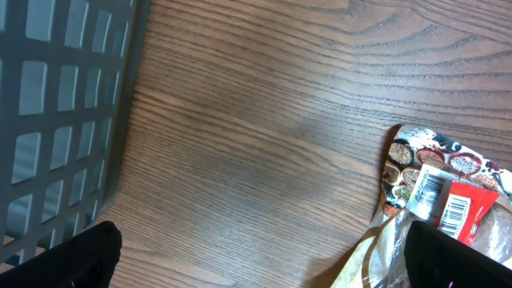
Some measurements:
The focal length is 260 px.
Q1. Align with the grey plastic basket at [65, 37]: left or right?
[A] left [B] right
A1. A

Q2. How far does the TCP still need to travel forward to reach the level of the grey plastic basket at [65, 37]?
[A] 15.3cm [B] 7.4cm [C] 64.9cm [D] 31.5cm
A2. B

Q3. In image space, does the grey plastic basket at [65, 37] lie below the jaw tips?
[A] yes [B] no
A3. B

